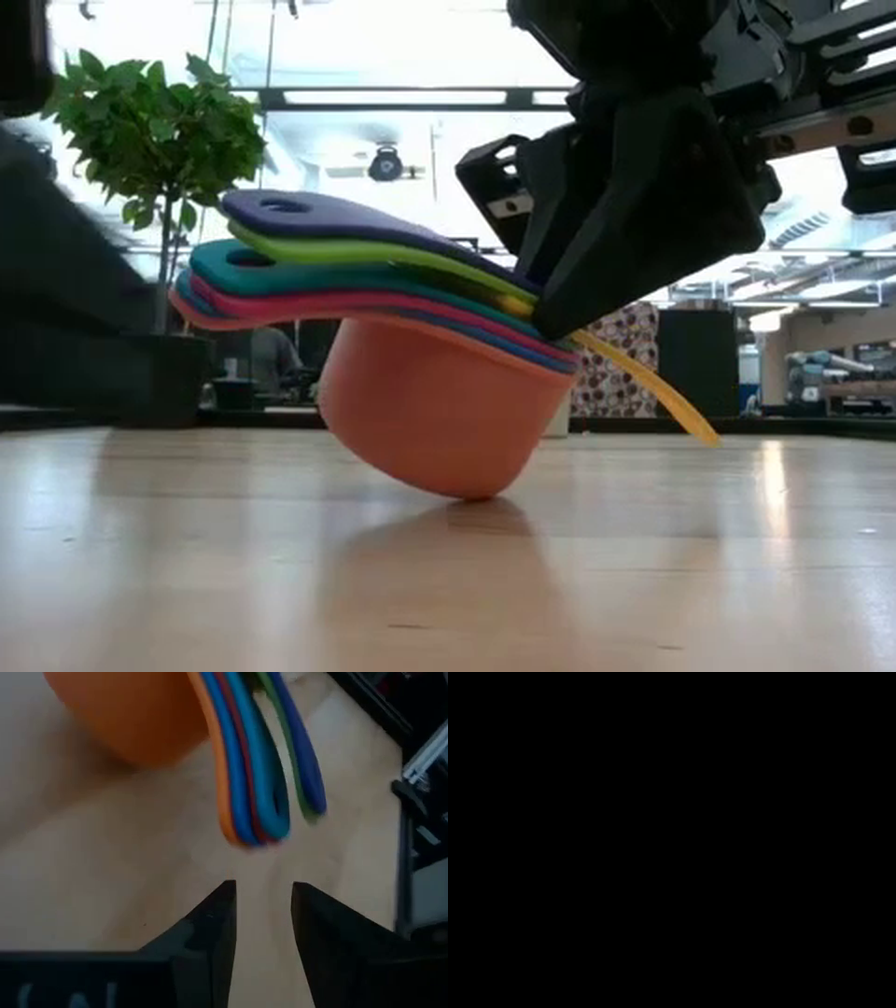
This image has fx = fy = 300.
[request] So how far is pixel (19,795) from the fanned handles at pixel (259,775)? Answer in cm.
[reply] 10.1 centimetres
[request] nearer the camera? pixel (356,791) or pixel (248,833)
[reply] Pixel (248,833)
[request] The fanned handles at pixel (259,775) vs pixel (345,835): is the first one farther from the camera?
[reply] No
[request] Pixel (29,847) vs pixel (345,711): is the first one farther from the camera?
[reply] No
[request] I want to know how far pixel (19,811) is from the camera. Answer in cm.
[reply] 12.5 centimetres
[request] What depth does the camera see pixel (19,795) at? Answer in cm.
[reply] 12.9 centimetres
